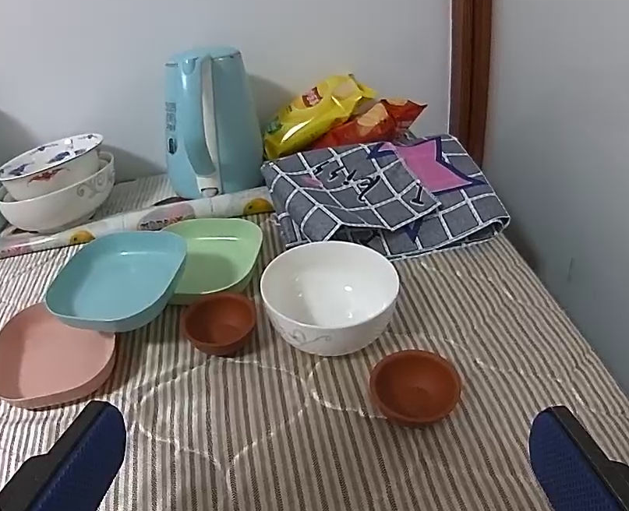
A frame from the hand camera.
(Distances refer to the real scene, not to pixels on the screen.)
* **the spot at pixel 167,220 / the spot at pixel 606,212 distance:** 56.1 centimeters
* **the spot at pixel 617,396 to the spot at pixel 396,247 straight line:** 29.6 centimeters
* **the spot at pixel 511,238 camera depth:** 76.8 centimeters
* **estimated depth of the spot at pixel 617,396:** 35.9 centimeters
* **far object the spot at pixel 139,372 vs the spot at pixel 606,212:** The spot at pixel 606,212
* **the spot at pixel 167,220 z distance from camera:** 61.2 centimeters
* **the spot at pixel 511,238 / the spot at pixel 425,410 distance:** 49.9 centimeters
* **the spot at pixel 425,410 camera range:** 36.1 centimeters
